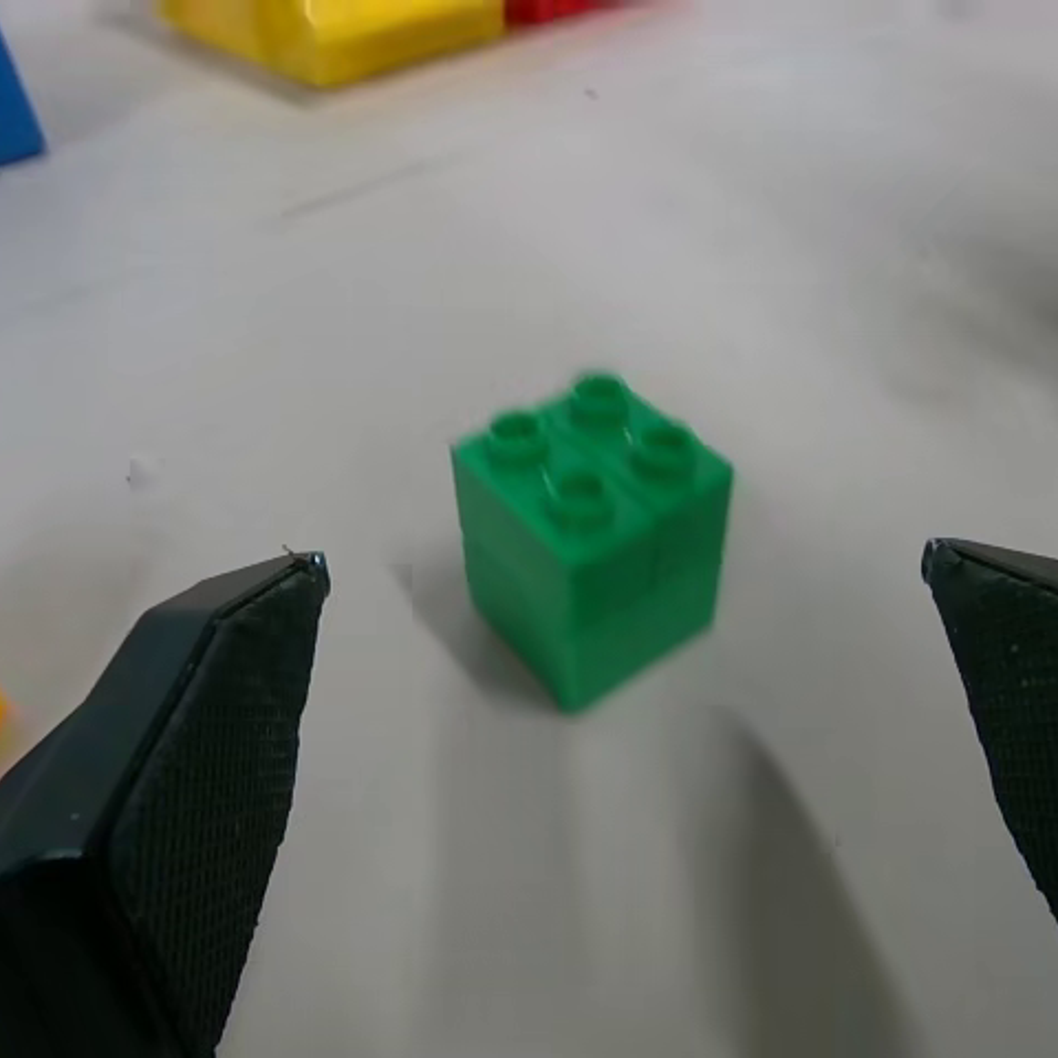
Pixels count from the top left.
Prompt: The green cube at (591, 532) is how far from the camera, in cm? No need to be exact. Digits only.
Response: 12

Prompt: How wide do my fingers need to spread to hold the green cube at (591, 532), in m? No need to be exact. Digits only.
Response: 0.05

